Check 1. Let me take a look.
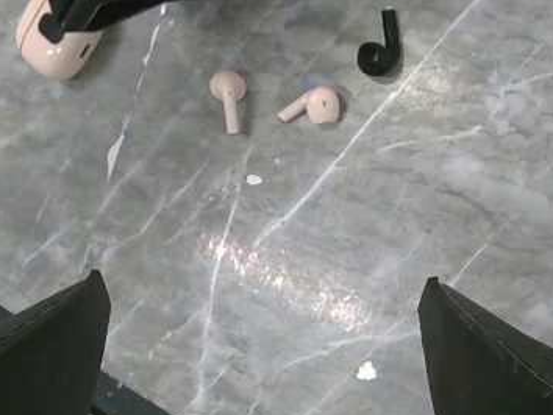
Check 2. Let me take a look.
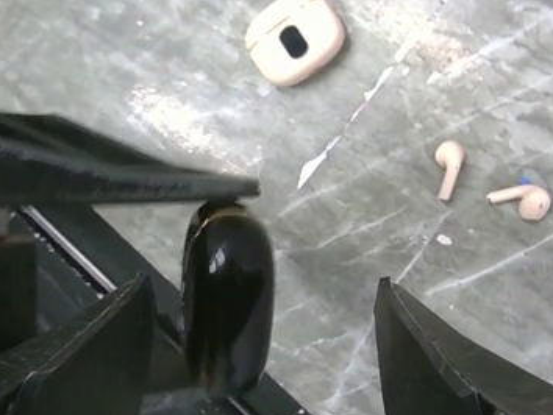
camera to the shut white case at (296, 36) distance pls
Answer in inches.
Roughly 13.4 in
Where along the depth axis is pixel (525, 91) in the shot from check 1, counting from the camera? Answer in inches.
Roughly 10.1 in
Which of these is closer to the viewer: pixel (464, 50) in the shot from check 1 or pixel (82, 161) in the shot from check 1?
Pixel (464, 50) in the shot from check 1
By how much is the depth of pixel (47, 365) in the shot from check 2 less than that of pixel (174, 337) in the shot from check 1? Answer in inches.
9.2 in
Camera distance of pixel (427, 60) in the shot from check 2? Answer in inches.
Roughly 13.4 in
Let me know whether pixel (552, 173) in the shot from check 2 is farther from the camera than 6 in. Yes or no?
Yes
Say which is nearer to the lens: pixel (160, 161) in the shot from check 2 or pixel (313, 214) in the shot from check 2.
Pixel (160, 161) in the shot from check 2
